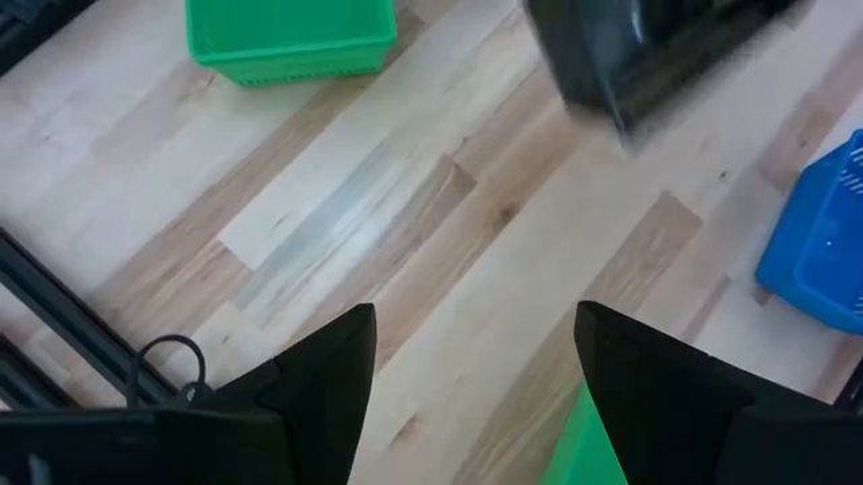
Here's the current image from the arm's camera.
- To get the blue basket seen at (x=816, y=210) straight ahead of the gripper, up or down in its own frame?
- Down.
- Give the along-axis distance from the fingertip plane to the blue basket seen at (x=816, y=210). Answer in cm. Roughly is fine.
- 26 centimeters.
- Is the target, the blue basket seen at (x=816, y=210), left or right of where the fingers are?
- Right.
